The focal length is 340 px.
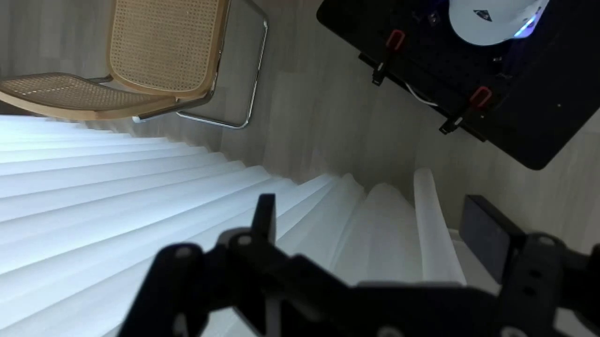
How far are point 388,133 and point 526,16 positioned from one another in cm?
89.7

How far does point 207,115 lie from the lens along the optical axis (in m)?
1.74

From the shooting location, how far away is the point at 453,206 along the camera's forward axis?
1499 millimetres

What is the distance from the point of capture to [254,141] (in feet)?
5.53

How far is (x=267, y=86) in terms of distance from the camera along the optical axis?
1.64m

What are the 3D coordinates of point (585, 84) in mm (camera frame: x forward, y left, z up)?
(672, -551, 166)

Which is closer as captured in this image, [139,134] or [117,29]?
[117,29]

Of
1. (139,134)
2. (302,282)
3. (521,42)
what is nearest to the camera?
(302,282)

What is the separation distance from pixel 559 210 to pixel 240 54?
61.15 inches

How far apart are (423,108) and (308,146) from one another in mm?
531

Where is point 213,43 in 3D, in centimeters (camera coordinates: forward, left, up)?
(120.0, 31.3, 44.0)

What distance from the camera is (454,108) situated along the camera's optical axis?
747 mm

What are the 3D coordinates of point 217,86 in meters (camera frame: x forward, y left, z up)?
(1.710, 0.425, 0.413)

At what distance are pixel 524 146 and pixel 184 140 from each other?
4.939ft

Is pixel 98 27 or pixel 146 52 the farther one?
pixel 98 27

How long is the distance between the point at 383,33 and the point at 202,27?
71.7cm

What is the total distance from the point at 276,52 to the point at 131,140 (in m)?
0.77

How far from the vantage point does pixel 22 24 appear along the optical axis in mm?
1979

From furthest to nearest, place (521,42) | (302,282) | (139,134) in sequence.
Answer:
(139,134), (521,42), (302,282)

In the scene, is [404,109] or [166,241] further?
[404,109]

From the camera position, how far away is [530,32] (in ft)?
2.24

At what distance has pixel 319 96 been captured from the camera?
5.194 ft

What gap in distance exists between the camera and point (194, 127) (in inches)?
69.13
